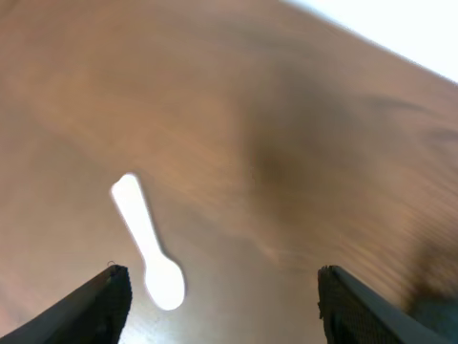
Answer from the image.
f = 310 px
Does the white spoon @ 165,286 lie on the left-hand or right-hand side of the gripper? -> Left.
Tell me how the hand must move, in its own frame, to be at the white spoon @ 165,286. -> 5.9 centimeters to the left, 18.8 centimeters down and 17.8 centimeters forward.
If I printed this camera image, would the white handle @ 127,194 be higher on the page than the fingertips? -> Yes.
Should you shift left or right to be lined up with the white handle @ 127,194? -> Left.
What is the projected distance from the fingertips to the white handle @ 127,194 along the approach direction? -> 25.1 centimeters.
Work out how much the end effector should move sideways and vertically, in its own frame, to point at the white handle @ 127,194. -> 11.1 centimeters to the left and 11.4 centimeters down.
